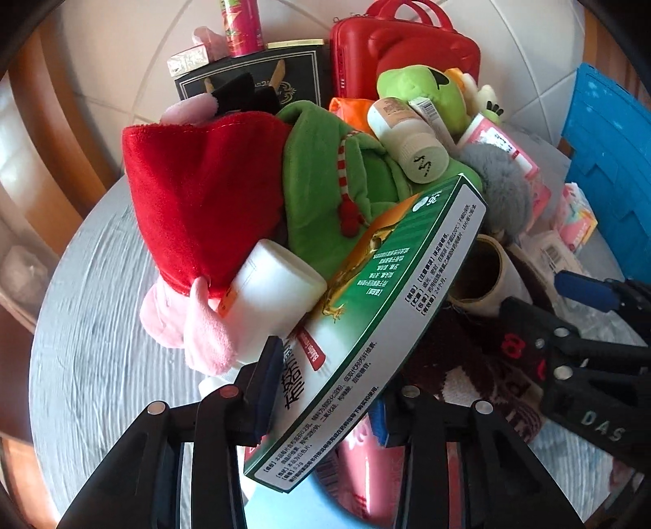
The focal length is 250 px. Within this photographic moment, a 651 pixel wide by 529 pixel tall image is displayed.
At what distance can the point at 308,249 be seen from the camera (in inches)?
6.00

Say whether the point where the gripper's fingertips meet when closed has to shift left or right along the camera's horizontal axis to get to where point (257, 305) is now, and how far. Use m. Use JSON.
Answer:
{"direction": "left", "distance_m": 0.029}

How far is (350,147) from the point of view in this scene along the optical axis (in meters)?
0.169

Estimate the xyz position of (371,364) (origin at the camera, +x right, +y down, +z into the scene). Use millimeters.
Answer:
(16, 27, 74)

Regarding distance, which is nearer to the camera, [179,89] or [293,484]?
[293,484]

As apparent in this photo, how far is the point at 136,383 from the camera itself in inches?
7.69

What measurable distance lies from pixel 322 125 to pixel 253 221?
79 millimetres

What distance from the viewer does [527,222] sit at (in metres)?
0.165

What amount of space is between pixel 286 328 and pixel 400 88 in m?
0.278

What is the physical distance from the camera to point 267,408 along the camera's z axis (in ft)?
0.262

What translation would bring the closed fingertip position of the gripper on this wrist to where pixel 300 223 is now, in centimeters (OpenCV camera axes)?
(-1.1, -6.6, 1.1)

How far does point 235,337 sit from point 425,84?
0.291 m

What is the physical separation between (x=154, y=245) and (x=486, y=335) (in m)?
0.193

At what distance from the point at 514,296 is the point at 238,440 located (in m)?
0.153

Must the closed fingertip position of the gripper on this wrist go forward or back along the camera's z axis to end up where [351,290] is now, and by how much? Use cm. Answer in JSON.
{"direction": "back", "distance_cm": 2.8}

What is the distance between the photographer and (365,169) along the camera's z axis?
187 millimetres

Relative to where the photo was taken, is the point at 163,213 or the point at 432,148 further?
the point at 432,148

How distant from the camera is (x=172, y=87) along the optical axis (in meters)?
0.385

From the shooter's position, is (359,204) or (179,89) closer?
(359,204)

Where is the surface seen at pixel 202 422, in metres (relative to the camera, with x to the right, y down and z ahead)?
(-0.036, 0.044, 0.061)

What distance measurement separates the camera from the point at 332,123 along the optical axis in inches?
5.89

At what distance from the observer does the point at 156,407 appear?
0.064 meters

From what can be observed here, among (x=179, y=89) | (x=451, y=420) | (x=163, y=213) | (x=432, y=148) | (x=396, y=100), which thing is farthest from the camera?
(x=179, y=89)

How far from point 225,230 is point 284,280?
36 millimetres

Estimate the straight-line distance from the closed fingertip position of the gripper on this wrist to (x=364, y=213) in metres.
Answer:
0.103

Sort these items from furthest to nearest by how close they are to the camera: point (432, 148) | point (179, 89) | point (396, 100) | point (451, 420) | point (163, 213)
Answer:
point (179, 89)
point (396, 100)
point (432, 148)
point (163, 213)
point (451, 420)

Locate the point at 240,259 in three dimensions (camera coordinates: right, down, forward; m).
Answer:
(-0.041, -0.009, 0.123)
